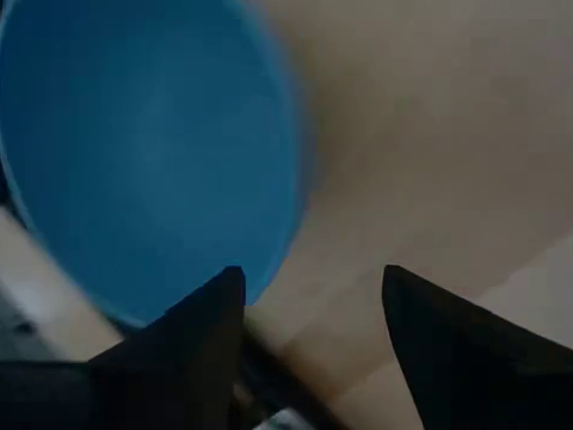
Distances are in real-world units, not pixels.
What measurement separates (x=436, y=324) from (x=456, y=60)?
118 mm

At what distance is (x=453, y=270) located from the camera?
0.580ft

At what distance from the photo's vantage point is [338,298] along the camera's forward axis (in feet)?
0.675

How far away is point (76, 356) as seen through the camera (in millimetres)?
324

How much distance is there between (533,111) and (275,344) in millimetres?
177

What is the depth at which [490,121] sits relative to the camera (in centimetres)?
15.4

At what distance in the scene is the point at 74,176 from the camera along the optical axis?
0.195 metres

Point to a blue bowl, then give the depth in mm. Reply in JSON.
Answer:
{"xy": [136, 155], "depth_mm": 216}

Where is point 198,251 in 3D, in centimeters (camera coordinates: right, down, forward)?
(-4.7, 1.9, 20.6)

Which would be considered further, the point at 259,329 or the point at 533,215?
the point at 259,329

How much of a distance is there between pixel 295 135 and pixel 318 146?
0.237 ft

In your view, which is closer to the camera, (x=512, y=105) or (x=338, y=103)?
(x=512, y=105)

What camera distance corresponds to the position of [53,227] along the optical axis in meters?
0.186

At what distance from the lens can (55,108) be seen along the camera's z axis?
0.183 metres

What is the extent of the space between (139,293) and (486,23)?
0.186 meters

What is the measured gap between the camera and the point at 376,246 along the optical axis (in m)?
0.189

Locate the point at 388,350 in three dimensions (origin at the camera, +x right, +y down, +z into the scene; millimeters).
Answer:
(54, 71, 203)

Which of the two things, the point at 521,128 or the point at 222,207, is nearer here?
the point at 521,128
